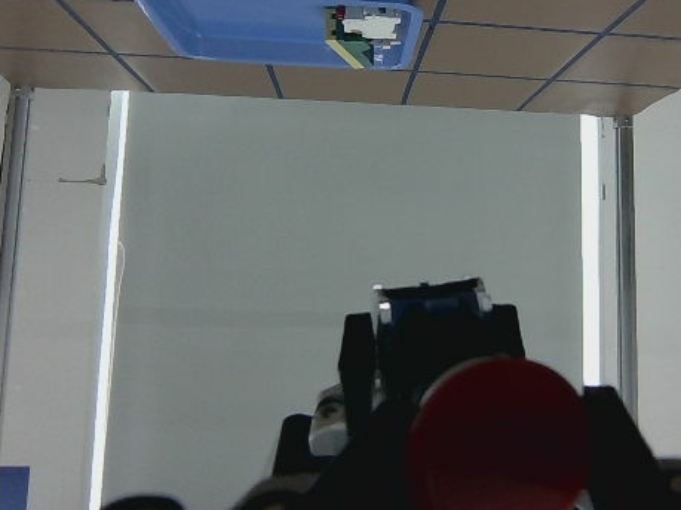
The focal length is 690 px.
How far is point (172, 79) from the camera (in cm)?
122.8
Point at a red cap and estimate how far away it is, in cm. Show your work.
Pixel: (496, 457)
Edges: (408, 446), (586, 446)
Span in the image = 586 - 408 = 178 px
Physical span ≈ 3.5 cm
Depth = focal length * physical span / span in the image = 690 * 3.5 / 178 = 13.6 cm
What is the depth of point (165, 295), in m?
2.366
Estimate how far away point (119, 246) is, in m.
2.356
